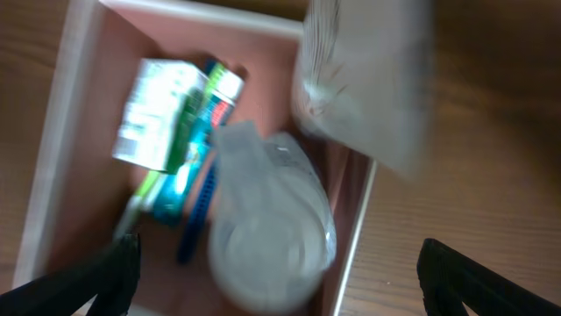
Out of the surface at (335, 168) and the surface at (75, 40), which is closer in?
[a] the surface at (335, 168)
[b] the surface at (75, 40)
[b]
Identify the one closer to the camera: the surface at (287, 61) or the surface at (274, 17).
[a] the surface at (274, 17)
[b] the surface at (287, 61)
[b]
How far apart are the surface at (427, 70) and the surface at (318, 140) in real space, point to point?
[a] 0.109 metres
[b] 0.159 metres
[a]
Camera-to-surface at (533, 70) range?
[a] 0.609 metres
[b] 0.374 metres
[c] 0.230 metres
[c]
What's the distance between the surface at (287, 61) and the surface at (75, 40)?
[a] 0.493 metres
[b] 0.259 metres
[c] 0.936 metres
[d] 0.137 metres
[d]
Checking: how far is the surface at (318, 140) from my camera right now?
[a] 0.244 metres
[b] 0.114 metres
[a]
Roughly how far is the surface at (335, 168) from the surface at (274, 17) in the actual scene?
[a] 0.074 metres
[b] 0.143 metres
[b]
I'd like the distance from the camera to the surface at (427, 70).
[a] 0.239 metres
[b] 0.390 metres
[a]
